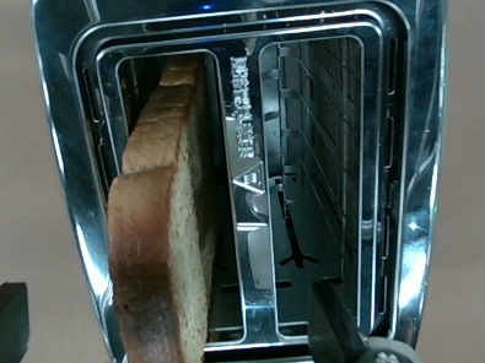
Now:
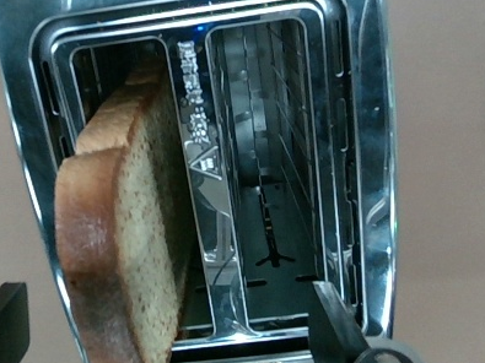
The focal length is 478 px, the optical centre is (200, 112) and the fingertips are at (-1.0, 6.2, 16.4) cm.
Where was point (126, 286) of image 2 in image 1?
[175, 308]
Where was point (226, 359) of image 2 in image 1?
[254, 361]
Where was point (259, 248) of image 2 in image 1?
[282, 247]
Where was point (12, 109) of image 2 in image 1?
[52, 116]
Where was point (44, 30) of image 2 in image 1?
[90, 37]
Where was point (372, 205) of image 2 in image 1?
[412, 222]
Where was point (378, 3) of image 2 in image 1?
[441, 25]
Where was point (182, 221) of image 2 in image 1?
[208, 219]
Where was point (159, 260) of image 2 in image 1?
[195, 269]
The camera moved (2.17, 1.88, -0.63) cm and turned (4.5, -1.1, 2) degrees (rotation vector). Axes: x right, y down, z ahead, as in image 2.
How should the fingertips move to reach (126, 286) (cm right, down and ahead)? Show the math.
Same point in image 1: (175, 308)
Lens distortion: small
Without the rotation = (175, 308) rotated by (-4.5, 1.1, -2) degrees = (191, 354)
Disparity in y = 354 − 286 = 68 px
Pixels from centre = 354 − 112 = 242 px
Depth = (focal length × move down − pixels from centre × move ahead) / disparity = (478 × 1.88 − 242 × (-0.63)) / 68 = (898.64 − (-152.46)) / 68 = 1051.1 / 68 = 15.5 cm
Right of the camera = (x − centre x) × depth / focal length = (126 − 200) × 15.5 / 478 = -2.4 cm
Down from the camera = (y − centre y) × depth / focal length = (286 − 112) × 15.5 / 478 = 5.6 cm
From the fingertips = (right, down, depth) − fingertips = (-2.4, 5.6, 15.5) − (-1.0, 6.2, 16.4) = (-1.4, -0.6, -0.9) cm
Between the fingers? yes
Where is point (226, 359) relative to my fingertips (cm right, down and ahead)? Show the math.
Same point in image 1: (254, 361)
Lens distortion: small
Without the rotation = (254, 361) rotated by (-4.5, 1.1, -2) degrees = (276, 409)
Disparity in x = 276 − 226 = 50 px
Pixels from centre = 276 − 200 = 76 px
Depth = (focal length × move right − pixels from centre × move ahead) / disparity = (478 × 2.17 − 76 × (-0.63)) / 50 = (1037.26 − (-47.88)) / 50 = 1085.14 / 50 = 21.7 cm
Right of the camera = (x − centre x) × depth / focal length = (226 − 200) × 21.7 / 478 = 1.2 cm
Down from the camera = (y − centre y) × depth / focal length = (359 − 112) × 21.7 / 478 = 11.2 cm
From the fingertips = (right, down, depth) − fingertips = (1.2, 11.2, 21.7) − (-1.0, 6.2, 16.4) = (2.2, 5.0, 5.3) cm
Between the fingers? no
